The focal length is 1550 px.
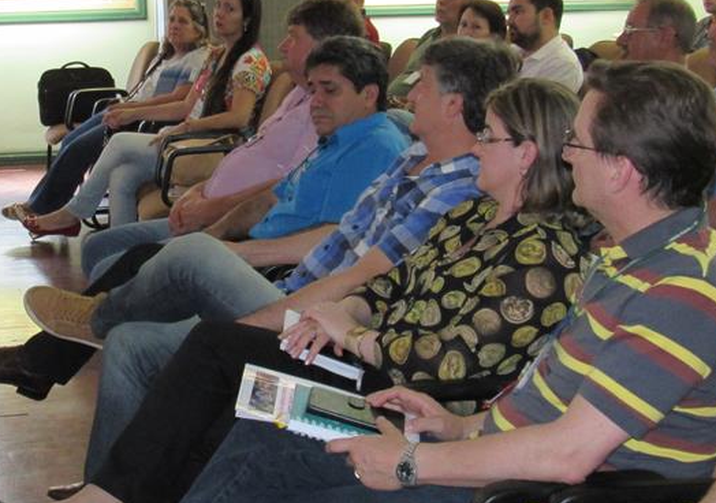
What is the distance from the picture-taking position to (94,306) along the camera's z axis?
3.74 metres

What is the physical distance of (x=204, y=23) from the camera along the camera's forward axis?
7580mm

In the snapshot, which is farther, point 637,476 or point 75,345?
point 75,345

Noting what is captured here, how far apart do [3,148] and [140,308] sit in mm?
7411

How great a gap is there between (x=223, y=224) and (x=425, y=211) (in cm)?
146

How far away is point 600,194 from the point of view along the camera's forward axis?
2243 mm

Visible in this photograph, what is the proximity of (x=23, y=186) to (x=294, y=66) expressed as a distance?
16.5 ft

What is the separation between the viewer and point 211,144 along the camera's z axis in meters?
5.93

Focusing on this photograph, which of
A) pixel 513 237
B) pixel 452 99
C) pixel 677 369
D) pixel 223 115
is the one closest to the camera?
pixel 677 369

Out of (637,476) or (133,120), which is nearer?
(637,476)

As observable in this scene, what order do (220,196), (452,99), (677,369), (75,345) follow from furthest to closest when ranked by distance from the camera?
1. (220,196)
2. (75,345)
3. (452,99)
4. (677,369)

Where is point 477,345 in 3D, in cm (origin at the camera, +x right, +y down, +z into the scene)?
(20, 16, 264)

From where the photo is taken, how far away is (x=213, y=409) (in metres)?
2.87

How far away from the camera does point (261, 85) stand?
625 cm

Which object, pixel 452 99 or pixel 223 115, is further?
pixel 223 115

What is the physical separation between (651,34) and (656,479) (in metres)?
3.57

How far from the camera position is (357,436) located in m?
2.31

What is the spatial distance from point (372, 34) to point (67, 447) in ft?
9.67

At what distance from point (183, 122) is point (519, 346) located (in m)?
4.07

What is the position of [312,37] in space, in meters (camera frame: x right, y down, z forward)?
(-0.14, -0.65, 4.76)

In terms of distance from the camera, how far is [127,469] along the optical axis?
2869 millimetres

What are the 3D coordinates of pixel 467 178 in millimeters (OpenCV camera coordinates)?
(225, -150, 3230)

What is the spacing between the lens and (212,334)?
9.42ft
